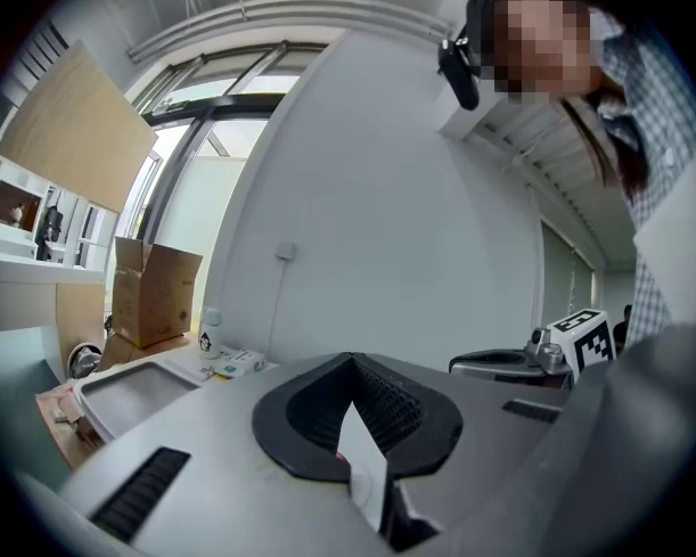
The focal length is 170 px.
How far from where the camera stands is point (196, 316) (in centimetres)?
78.9

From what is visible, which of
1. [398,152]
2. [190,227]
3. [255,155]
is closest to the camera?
[255,155]

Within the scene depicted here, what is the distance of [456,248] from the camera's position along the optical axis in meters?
0.905

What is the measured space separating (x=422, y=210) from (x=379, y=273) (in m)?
0.448

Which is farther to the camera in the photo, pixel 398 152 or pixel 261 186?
pixel 398 152

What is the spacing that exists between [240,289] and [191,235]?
30.79 inches

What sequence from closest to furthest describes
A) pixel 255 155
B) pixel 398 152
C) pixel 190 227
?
pixel 255 155
pixel 398 152
pixel 190 227

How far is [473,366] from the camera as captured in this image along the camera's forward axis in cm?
16.0

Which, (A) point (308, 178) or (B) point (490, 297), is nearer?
(A) point (308, 178)

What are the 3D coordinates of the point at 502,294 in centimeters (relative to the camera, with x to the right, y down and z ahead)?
(106.6, 11.8, 95.6)

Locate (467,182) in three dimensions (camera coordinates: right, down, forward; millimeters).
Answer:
(825, -652, 950)

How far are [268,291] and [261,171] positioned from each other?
0.653 meters

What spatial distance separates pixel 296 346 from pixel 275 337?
11.1 cm

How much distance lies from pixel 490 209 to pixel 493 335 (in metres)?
0.877

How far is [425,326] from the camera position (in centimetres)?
85.1

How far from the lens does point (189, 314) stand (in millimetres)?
721

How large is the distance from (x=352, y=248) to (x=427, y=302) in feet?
1.586

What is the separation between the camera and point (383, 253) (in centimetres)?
84.4

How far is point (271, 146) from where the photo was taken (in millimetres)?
797

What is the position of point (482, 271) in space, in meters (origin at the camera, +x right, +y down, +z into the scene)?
(0.847, -0.037, 0.929)

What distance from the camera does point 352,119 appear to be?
34.00 inches

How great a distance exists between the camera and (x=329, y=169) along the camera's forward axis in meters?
0.831

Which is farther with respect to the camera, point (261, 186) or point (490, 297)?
point (490, 297)
